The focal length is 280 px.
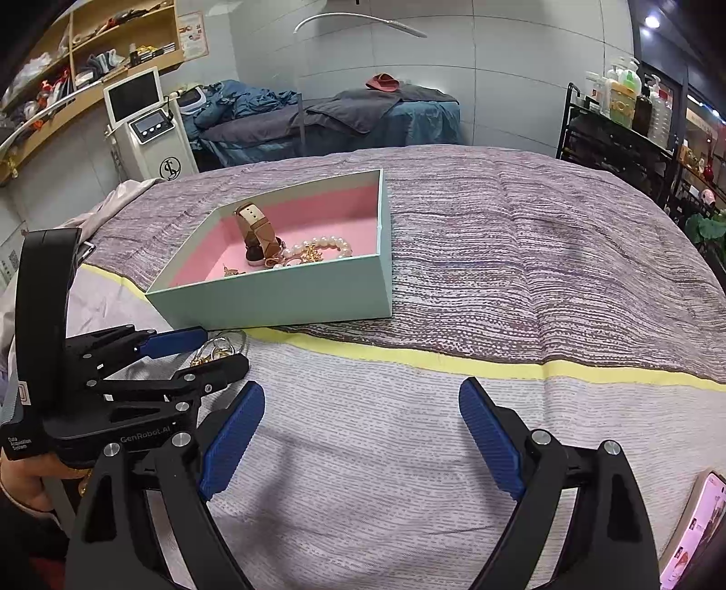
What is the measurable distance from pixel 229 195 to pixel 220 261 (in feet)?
0.629

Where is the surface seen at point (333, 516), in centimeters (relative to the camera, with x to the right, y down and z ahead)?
(-1.3, 9.3, 9.7)

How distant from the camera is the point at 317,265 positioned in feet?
0.496

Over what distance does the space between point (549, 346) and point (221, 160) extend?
181.0 centimetres

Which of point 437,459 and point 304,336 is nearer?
point 437,459

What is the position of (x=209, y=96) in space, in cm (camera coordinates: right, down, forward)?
(-109.1, -149.4, 133.3)

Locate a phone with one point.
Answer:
(694, 527)

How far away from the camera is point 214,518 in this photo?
0.310ft

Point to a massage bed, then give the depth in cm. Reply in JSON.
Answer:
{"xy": [340, 118], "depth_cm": 75.0}

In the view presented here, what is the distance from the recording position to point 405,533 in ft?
0.278

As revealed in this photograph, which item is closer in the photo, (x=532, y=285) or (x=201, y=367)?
(x=201, y=367)

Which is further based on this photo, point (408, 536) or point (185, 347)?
point (185, 347)

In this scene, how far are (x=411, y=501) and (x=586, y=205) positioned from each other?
0.343m

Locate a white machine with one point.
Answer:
(144, 127)

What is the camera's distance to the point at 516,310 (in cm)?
16.3

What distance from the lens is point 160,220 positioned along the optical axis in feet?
1.304

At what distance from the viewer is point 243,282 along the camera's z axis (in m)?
0.164

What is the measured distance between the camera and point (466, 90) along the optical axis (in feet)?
3.153

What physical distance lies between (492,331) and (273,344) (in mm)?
142

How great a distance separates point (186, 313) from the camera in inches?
7.55

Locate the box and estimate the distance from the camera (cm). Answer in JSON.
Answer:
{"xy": [281, 295], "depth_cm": 17.0}
